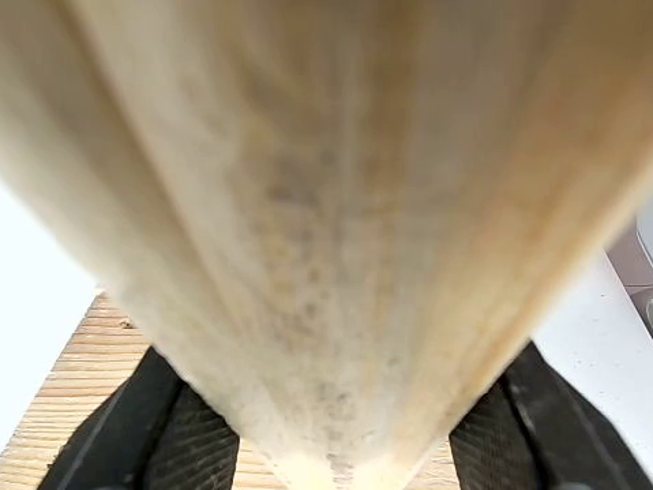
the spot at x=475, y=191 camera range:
1.6 inches.
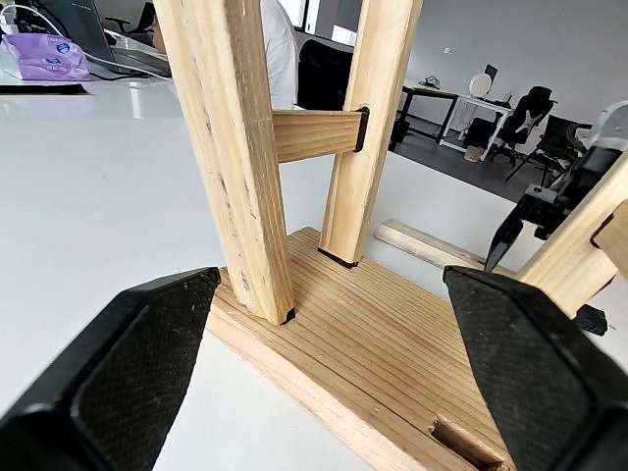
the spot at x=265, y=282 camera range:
6.7 inches.
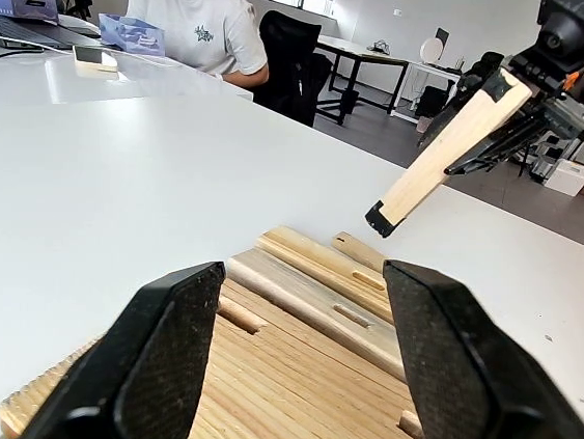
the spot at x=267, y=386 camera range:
6.9 inches.
